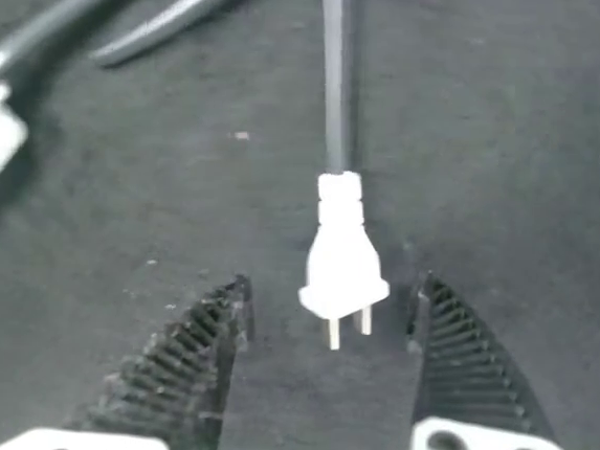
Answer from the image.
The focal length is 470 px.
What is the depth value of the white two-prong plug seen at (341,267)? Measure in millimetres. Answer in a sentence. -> Along the camera's viewing axis, the white two-prong plug seen at (341,267) is 119 mm out.
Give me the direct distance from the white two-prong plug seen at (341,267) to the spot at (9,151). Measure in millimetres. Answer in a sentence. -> In the real scene, the white two-prong plug seen at (341,267) and the spot at (9,151) are separated by 93 mm, point to point.
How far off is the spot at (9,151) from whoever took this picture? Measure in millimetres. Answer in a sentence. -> The image puts the spot at (9,151) at a depth of 126 mm.
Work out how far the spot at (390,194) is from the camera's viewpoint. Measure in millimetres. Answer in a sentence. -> The depth at the spot at (390,194) is 135 mm.
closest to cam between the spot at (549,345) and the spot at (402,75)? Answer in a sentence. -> Of the spot at (402,75) and the spot at (549,345), the one nearer the lens is the spot at (402,75).
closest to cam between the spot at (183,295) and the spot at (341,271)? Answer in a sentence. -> In this photo, of the spot at (183,295) and the spot at (341,271), the one closer to the camera is the spot at (341,271).
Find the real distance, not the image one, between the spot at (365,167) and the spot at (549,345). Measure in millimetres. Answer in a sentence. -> In the real scene, the spot at (365,167) and the spot at (549,345) are separated by 88 mm, point to point.
